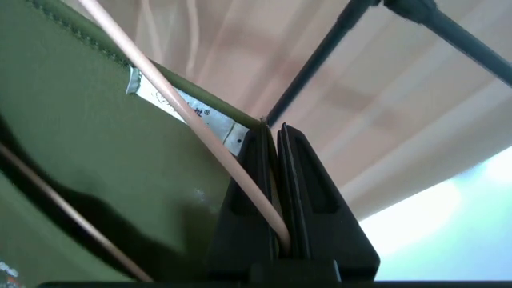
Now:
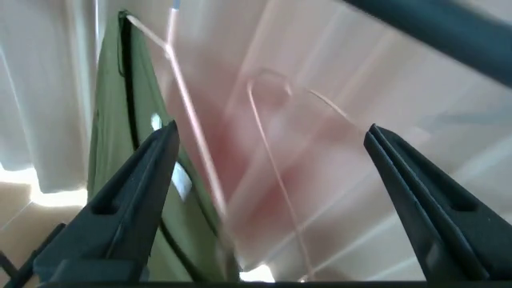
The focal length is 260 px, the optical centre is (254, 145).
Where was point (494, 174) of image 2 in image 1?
[348, 69]
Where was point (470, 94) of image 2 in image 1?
out of view
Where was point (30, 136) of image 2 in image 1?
out of view
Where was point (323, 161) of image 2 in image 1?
[219, 62]
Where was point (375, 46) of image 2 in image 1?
out of view
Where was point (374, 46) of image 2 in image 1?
out of view
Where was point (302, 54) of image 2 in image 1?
out of view
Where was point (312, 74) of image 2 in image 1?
out of view
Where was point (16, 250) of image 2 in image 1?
out of view
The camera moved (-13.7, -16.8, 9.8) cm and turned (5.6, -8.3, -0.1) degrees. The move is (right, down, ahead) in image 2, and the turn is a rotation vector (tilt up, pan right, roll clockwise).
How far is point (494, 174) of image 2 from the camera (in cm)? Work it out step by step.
Match in image 1: (348, 69)
Lens distortion: small
Without the rotation = (348, 69) rotated by (-5.6, 8.3, 0.1) degrees = (390, 92)
Disparity in x = 390 - 494 = -104 px
Pixels from centre = 390 - 254 = 136 px
Depth = (focal length × move right - pixels from centre × move ahead) / disparity = (260 × (-13.7) - 136 × 9.8) / (-104) = (-3562 - 1332.8) / (-104) = -4894.8 / (-104) = 47.1 cm
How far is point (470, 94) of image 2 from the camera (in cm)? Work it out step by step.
Match in image 1: out of view, so can't triangulate
Depth ≈ 36.7 cm
